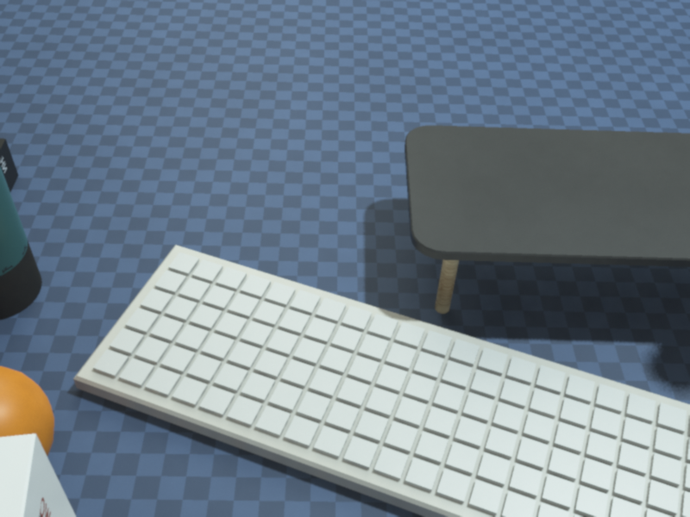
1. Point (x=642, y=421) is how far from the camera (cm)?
That's 48.6 centimetres.
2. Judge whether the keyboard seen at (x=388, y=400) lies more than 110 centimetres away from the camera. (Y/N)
N.
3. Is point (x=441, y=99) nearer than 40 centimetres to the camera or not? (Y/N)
N.
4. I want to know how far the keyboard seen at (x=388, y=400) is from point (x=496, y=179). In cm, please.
Roughly 17.8 centimetres.
